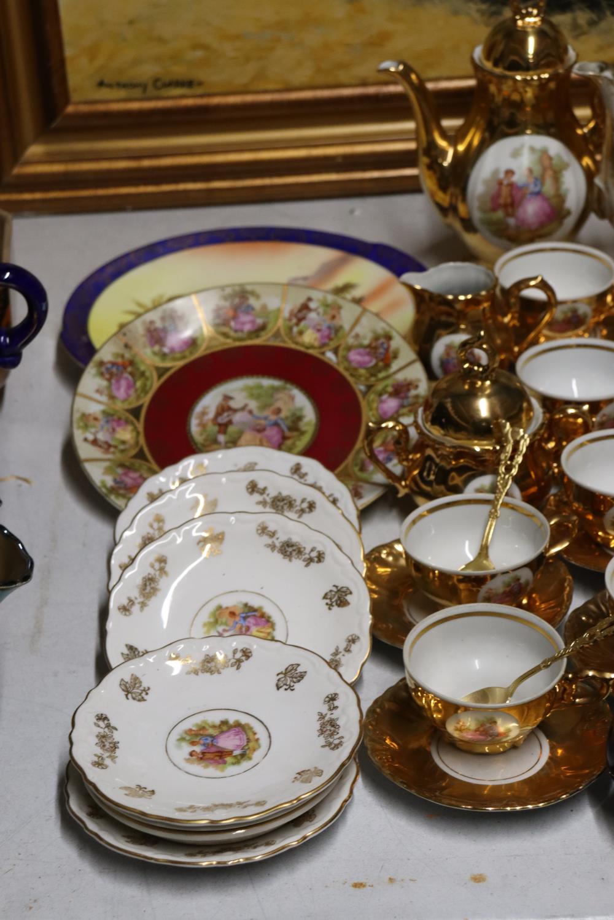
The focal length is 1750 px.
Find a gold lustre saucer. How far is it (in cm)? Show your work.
Pixel: (417, 606)
Opposite edges: (371, 594), (571, 594)
Apparent size = 571 - 371 = 200 px
Real size ≈ 11.2 cm
Depth = focal length * real size / apparent size = 1750 * 11.2 / 200 = 98.0 cm
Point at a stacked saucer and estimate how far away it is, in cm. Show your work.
Pixel: (213, 752)
Opposite edges: (67, 779), (360, 721)
Apparent size = sqrt((360 - 67)^2 + (779 - 721)^2) = 299 px
Real size ≈ 14.8 cm
Depth = focal length * real size / apparent size = 1750 * 14.8 / 299 = 86.6 cm
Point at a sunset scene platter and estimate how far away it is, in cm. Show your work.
Pixel: (236, 266)
Opposite edges: (70, 296), (412, 257)
Apparent size = sqrt((412 - 70)^2 + (296 - 257)^2) = 344 px
Real size ≈ 24.7 cm
Depth = focal length * real size / apparent size = 1750 * 24.7 / 344 = 125.7 cm
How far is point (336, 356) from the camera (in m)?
1.141
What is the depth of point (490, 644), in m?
0.906
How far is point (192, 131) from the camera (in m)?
1.365
